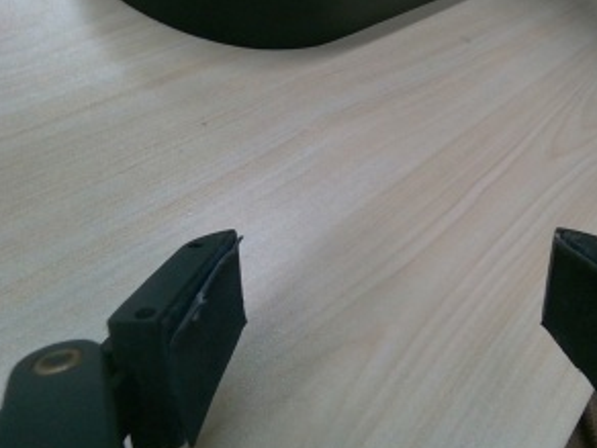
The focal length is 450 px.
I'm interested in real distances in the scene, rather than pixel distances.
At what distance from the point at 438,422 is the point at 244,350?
6.4cm

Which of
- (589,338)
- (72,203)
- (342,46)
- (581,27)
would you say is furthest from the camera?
(581,27)

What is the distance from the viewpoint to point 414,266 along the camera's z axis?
0.522ft

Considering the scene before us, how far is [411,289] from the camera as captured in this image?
155 mm

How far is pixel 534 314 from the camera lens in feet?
0.528

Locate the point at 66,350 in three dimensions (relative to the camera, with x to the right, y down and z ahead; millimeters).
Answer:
(-33, 18, 68)

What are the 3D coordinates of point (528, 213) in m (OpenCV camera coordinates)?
(0.102, -0.005, 0.187)

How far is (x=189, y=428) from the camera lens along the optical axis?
2.86 inches

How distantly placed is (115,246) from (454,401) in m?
0.116

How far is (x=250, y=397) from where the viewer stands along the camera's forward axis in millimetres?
126

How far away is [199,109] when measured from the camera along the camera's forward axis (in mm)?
170

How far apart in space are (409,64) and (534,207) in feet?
0.301

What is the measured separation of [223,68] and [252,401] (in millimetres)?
127

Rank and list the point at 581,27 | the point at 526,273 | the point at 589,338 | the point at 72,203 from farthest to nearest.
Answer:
the point at 581,27 → the point at 526,273 → the point at 72,203 → the point at 589,338

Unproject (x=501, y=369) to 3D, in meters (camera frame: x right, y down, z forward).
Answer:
(0.071, 0.051, 0.147)

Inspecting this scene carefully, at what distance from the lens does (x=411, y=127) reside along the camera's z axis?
7.65 inches

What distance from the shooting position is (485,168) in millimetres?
194

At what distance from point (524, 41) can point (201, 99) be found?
201 mm

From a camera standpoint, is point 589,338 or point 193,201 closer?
point 589,338

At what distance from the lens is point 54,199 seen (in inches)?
5.57

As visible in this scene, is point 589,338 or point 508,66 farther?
point 508,66

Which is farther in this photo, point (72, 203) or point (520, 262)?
point (520, 262)

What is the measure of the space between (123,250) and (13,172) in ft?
0.132
